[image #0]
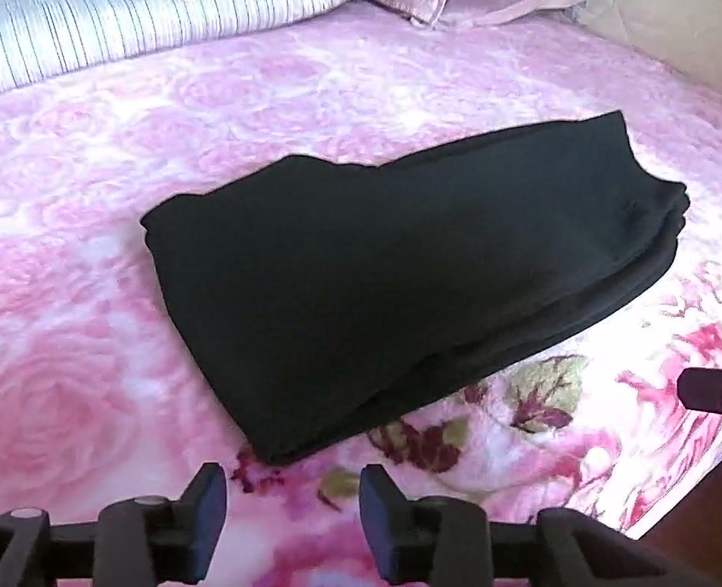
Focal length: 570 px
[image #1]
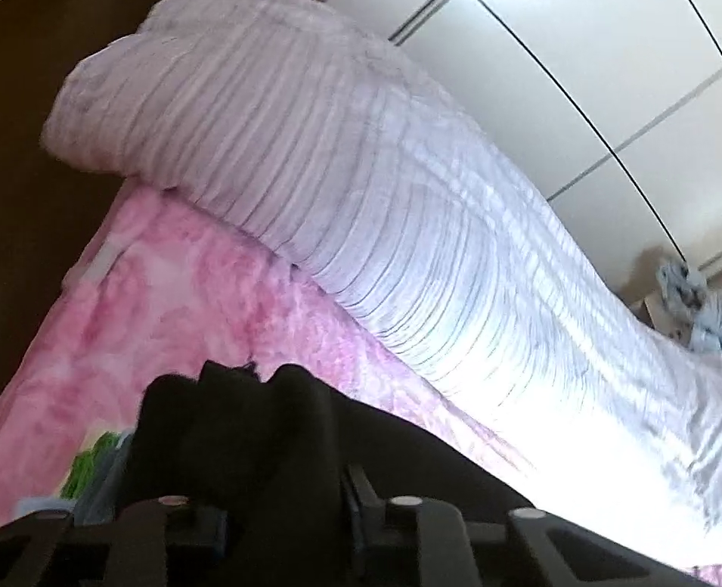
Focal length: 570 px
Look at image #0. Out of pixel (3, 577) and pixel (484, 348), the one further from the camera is pixel (484, 348).
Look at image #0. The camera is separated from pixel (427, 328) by 34 centimetres.
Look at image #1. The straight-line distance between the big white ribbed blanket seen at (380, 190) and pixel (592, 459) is 54 centimetres.
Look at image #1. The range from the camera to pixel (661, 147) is 203 centimetres.
